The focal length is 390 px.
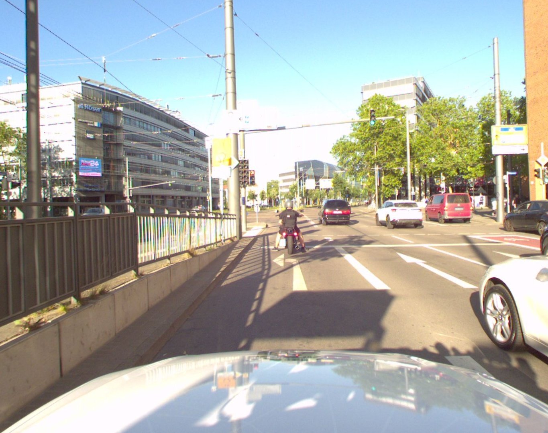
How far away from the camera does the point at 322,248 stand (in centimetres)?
1269

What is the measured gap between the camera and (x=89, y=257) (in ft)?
13.3

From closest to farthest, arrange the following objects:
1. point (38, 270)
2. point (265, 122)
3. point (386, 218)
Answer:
point (38, 270)
point (265, 122)
point (386, 218)

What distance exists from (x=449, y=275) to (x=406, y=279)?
1023 mm

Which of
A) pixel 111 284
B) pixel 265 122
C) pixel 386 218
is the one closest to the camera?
pixel 111 284

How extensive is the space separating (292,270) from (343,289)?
195 centimetres

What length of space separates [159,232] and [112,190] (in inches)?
3054

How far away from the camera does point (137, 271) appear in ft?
17.2

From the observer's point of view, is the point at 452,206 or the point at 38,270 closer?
the point at 38,270

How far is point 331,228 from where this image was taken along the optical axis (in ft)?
70.3

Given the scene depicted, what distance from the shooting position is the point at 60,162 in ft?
240

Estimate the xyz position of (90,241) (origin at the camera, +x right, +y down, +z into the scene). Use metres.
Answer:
(-1.87, 0.25, 4.03)

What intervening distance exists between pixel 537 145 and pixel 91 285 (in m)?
30.9

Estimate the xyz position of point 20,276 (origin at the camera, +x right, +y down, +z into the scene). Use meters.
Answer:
(-1.93, 0.45, 3.03)

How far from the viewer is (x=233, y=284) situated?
24.0 feet

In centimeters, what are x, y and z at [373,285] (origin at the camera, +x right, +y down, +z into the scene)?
(179, 122, 700)

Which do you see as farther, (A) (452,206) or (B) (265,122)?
(A) (452,206)

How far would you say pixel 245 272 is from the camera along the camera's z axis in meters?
8.51

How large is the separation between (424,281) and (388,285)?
85 cm

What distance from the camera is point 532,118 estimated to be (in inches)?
1061

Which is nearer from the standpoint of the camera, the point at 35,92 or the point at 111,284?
the point at 35,92

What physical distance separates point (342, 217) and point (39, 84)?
21733 millimetres

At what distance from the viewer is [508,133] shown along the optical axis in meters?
23.9
